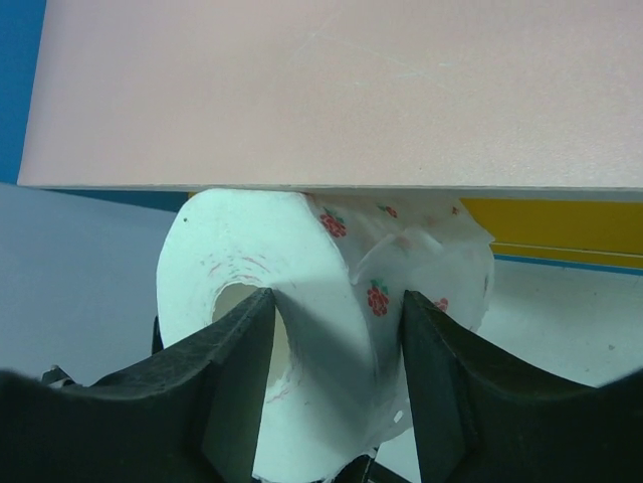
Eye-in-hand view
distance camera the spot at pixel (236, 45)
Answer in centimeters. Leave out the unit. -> 15.6
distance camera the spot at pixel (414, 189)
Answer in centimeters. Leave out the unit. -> 10.5
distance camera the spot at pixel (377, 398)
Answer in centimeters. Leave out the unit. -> 13.1
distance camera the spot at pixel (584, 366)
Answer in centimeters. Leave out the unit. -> 41.3
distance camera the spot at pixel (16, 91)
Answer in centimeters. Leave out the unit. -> 30.9
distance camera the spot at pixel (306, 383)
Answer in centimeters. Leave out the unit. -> 14.1
